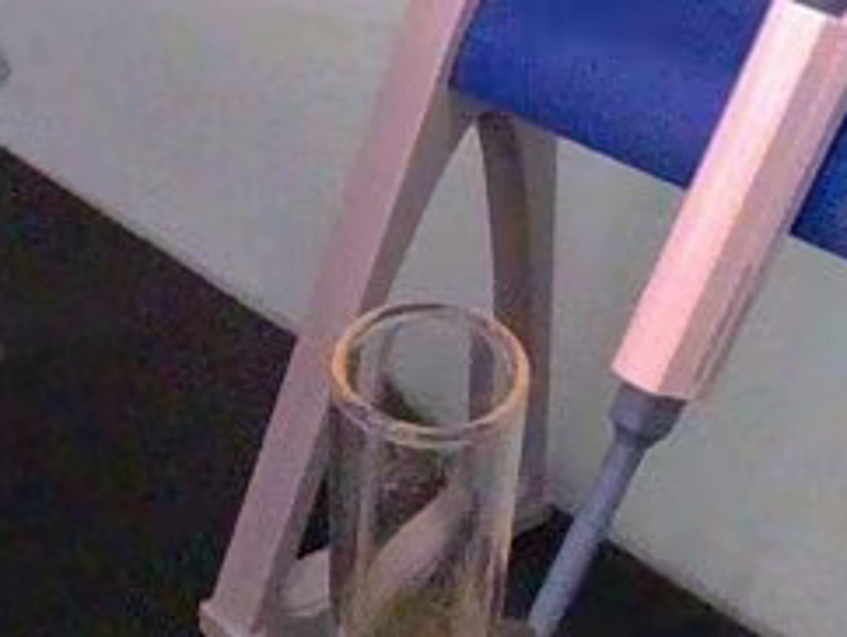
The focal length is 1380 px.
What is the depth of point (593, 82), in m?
0.390
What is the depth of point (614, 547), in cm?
56.1
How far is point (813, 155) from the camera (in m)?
0.327
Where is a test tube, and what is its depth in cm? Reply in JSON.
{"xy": [428, 379], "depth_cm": 12.5}
